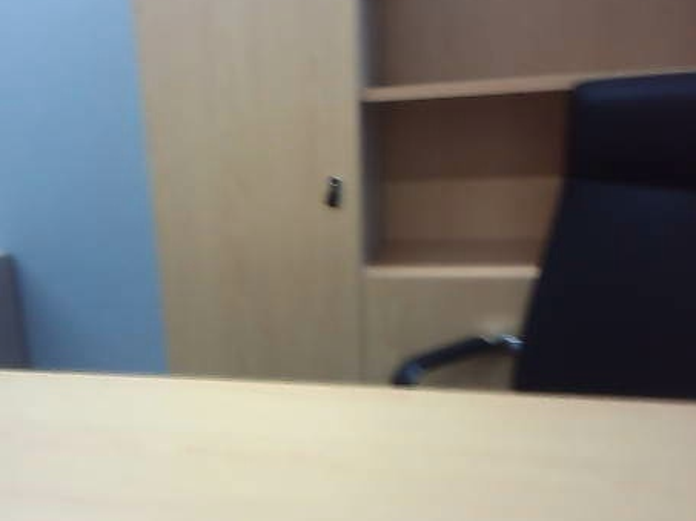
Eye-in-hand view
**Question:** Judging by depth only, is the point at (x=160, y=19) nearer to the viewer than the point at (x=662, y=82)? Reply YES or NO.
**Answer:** NO

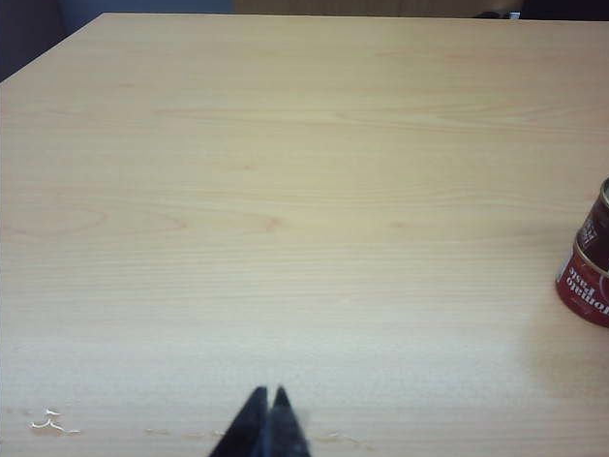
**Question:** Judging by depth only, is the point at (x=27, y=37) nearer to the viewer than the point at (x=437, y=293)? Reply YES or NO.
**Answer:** NO

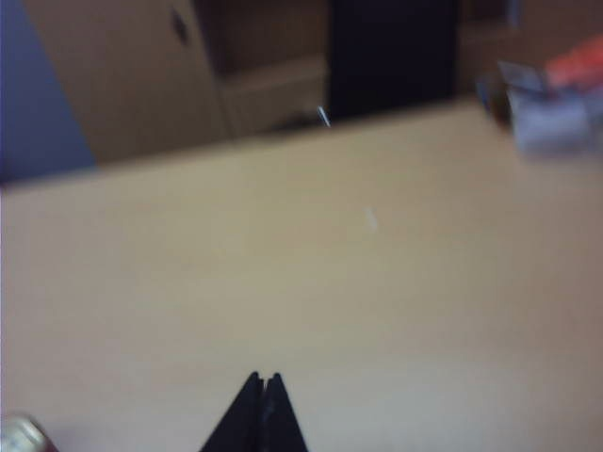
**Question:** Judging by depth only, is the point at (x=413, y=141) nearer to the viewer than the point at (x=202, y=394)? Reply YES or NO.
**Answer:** NO

